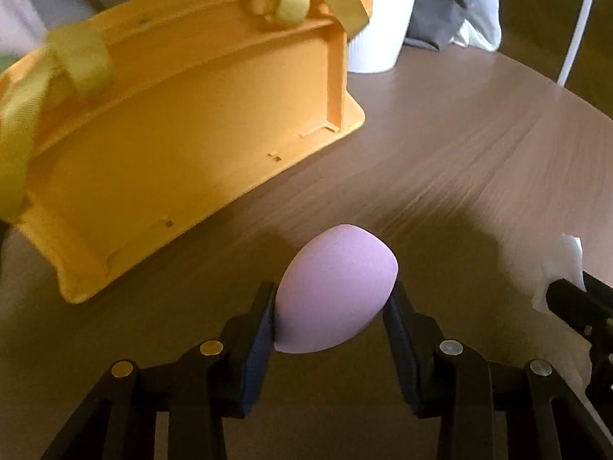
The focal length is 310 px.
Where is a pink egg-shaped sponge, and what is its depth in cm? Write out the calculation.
Pixel: (334, 287)
Endpoints: (289, 265), (367, 325)
Apparent size = sqrt((367 - 289)^2 + (325 - 265)^2) = 98 px
Physical size: about 3.4 cm
Distance = focal length * physical size / apparent size = 310 * 3.4 / 98 = 10.8 cm
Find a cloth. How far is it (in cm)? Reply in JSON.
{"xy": [561, 262], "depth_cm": 13.7}
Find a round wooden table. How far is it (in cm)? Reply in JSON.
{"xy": [486, 151], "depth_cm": 27.1}
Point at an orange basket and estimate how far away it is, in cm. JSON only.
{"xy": [158, 131], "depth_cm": 14.7}
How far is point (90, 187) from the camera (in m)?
0.132
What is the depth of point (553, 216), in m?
0.220
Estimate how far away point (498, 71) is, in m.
0.412
